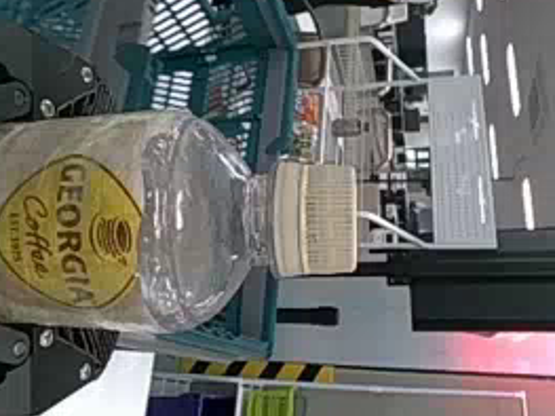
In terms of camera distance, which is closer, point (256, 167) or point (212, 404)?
point (256, 167)

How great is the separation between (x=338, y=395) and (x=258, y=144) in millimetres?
1757

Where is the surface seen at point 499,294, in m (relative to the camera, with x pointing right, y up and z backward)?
(0.686, -0.268, -1.384)

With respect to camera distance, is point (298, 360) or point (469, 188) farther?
point (298, 360)

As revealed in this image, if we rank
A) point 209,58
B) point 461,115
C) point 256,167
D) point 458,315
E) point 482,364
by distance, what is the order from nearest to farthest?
1. point 256,167
2. point 209,58
3. point 458,315
4. point 461,115
5. point 482,364

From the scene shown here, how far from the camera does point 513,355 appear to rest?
6.296 feet

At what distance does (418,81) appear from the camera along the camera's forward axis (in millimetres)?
1746

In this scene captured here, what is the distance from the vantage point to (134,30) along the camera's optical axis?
31.1 centimetres

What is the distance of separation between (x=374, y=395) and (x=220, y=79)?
69.38 inches

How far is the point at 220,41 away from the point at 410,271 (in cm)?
100.9

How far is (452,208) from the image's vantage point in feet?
4.93

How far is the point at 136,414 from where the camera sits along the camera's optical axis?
2.226 ft

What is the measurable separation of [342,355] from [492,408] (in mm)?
667

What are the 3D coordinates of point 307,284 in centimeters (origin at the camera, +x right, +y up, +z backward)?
(15.0, -38.2, -228.8)

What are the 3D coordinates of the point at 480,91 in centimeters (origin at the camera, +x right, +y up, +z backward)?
(73.9, 42.3, -165.2)

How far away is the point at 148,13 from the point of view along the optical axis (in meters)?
0.32

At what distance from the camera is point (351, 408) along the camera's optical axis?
2017 millimetres

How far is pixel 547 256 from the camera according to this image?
1.34 m

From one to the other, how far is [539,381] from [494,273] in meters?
0.84

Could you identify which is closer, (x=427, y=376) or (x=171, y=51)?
(x=171, y=51)

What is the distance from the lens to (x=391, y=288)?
216.7 centimetres

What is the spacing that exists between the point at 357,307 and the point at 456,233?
842 millimetres

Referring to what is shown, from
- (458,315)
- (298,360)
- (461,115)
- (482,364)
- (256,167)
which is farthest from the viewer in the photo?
(298,360)
